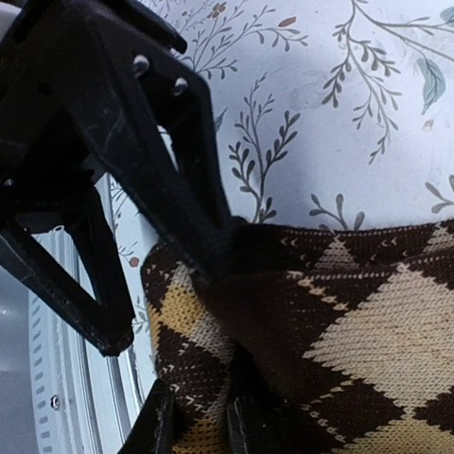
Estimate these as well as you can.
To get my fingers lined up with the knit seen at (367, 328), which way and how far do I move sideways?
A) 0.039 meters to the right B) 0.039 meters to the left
A
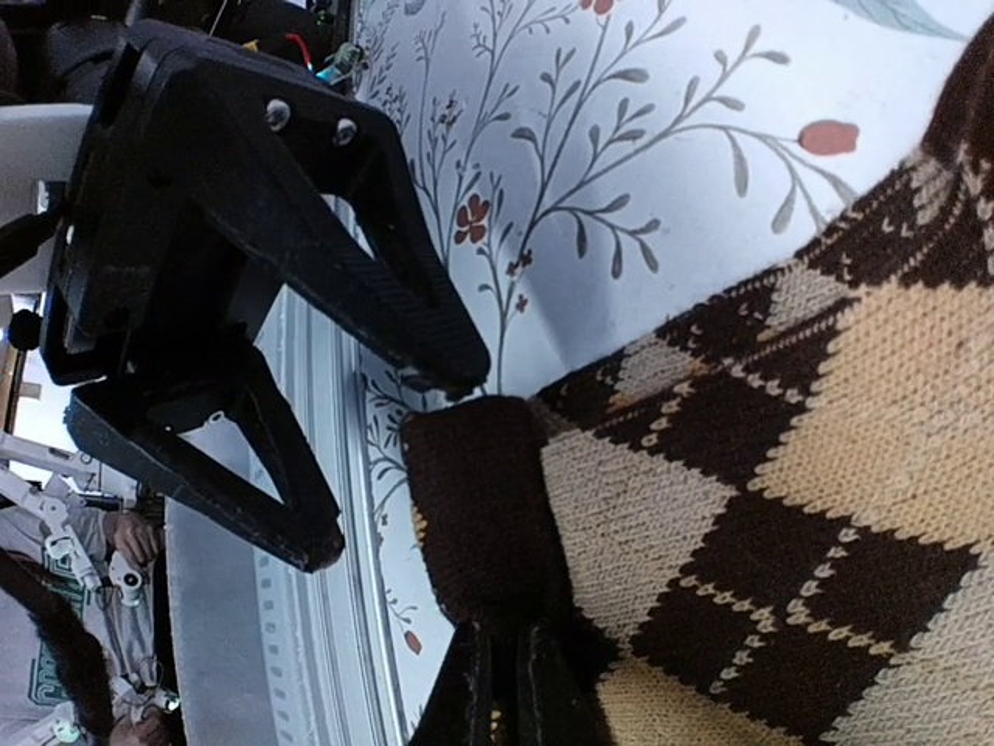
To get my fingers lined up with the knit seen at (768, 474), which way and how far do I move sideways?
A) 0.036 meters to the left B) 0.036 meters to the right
B
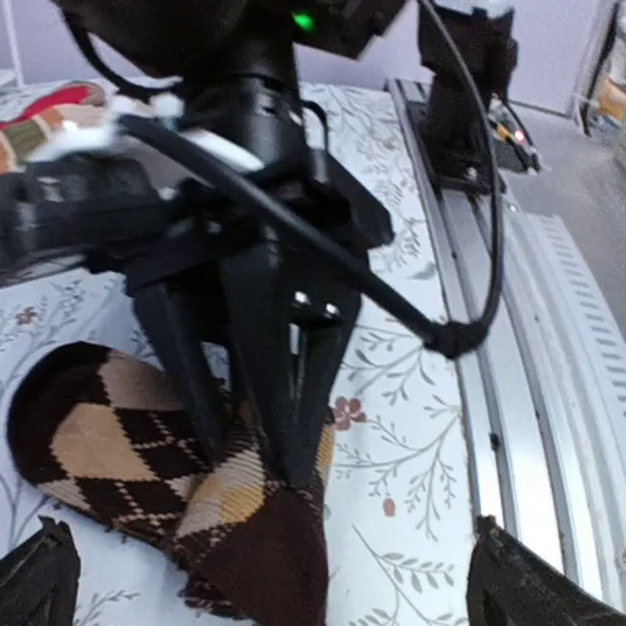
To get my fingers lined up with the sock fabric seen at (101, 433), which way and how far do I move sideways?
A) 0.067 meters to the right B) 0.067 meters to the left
B
